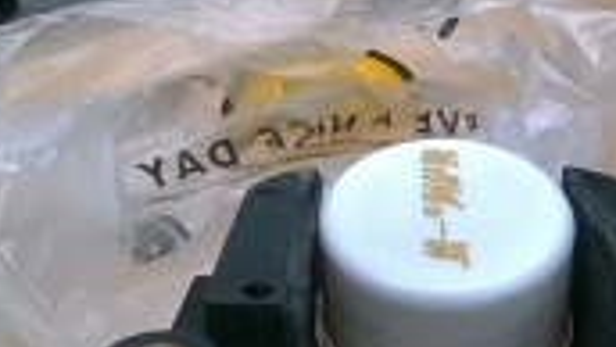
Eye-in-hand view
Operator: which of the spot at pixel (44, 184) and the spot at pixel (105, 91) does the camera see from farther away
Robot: the spot at pixel (105, 91)
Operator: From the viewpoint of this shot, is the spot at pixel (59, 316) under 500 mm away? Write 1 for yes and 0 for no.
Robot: 1
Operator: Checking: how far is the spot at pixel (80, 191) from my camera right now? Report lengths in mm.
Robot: 290 mm
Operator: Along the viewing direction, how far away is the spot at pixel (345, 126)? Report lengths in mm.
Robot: 362 mm
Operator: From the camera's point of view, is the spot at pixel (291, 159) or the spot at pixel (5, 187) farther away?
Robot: the spot at pixel (291, 159)
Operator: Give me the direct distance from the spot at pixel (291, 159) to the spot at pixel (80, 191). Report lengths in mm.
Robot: 106 mm
